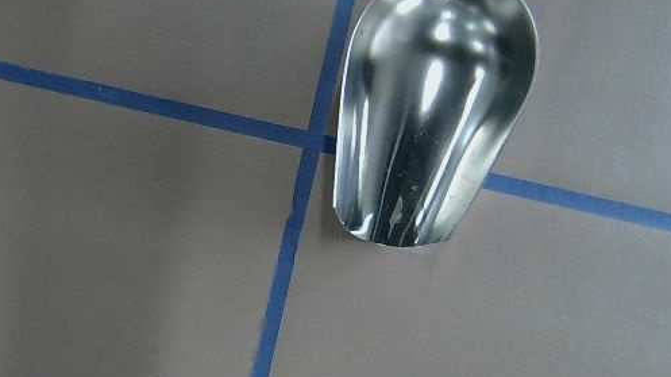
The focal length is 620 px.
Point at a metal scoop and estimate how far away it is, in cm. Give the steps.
Location: (442, 53)
Edge pixels: (347, 59), (522, 102)
Apparent span = √((522 − 347)² + (102 − 59)²) = 180 px
Actual span ≈ 9.1 cm
Distance from the camera = focal length × actual span / apparent span = 620 × 9.1 / 180 = 31.3 cm
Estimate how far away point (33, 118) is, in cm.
35.3
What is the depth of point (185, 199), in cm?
35.5
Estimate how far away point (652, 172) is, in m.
0.359
